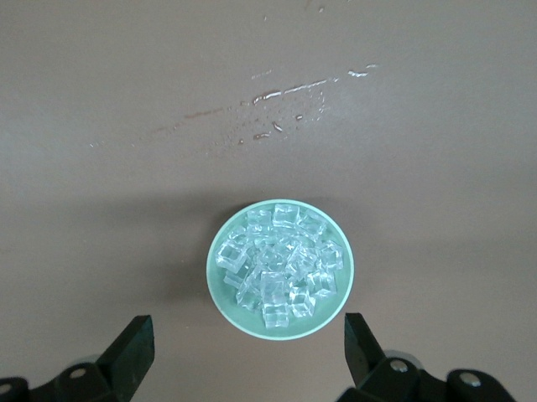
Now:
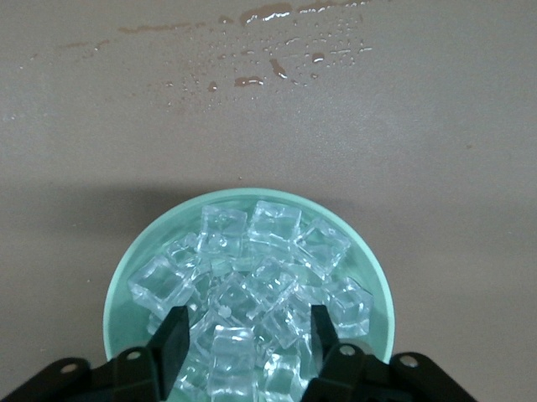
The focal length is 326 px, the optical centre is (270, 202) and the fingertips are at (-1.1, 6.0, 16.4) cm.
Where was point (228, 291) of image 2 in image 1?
[265, 255]
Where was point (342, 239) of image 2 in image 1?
[323, 220]
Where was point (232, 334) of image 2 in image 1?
[270, 275]
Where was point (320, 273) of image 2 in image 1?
[313, 239]
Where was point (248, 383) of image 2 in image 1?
[282, 302]
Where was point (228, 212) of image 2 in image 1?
[260, 212]
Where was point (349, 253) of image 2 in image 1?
[328, 227]
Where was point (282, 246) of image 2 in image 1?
[291, 227]
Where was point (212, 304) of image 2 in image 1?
[257, 263]
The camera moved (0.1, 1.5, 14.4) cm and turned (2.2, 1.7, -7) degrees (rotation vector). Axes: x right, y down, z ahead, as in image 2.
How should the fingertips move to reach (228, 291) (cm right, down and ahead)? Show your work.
Match in image 1: (265, 255)
Lens distortion: small
Corrected for the turn = (265, 255) rotated by (-2.2, -1.7, 7) degrees = (248, 266)
Parallax in y = 266 − 291 = -25 px
Pixels from centre = 266 − 202 = 64 px
Depth = (focal length × move down − pixels from centre × move ahead) ÷ parallax = (326 × 1.5 − 64 × 14.4) ÷ (-25) = (489 − 921.6) ÷ (-25) = -432.6 ÷ (-25) = 17.3 cm
Right of the camera = (x − centre x) × depth ÷ focal length = (228 − 270) × 17.3 ÷ 326 = -2.2 cm
Down from the camera = (y − centre y) × depth ÷ focal length = (291 − 202) × 17.3 ÷ 326 = 4.7 cm
Offset = (right, down, depth) − fingertips = (-2.2, 4.7, 17.3) − (-1.1, 6.0, 16.4) = (-1.1, -1.3, 0.9) cm
Between the fingers? maybe
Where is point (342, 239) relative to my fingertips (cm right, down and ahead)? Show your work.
Match in image 1: (323, 220)
Lens distortion: small
Corrected for the turn = (323, 220) rotated by (-2.2, -1.7, 7) degrees = (310, 238)
Parallax in x = 310 − 342 = -32 px
Pixels from centre = 310 − 270 = 40 px
Depth = (focal length × move right − pixels from centre × move ahead) ÷ parallax = (326 × 0.1 − 40 × 14.4) ÷ (-32) = (32.6 − 576) ÷ (-32) = -543.4 ÷ (-32) = 17.0 cm
Right of the camera = (x − centre x) × depth ÷ focal length = (342 − 270) × 17.0 ÷ 326 = 3.8 cm
Down from the camera = (y − centre y) × depth ÷ focal length = (239 − 202) × 17.0 ÷ 326 = 1.9 cm
Offset = (right, down, depth) − fingertips = (3.8, 1.9, 17.0) − (-1.1, 6.0, 16.4) = (4.9, -4.1, 0.6) cm
Between the fingers? no
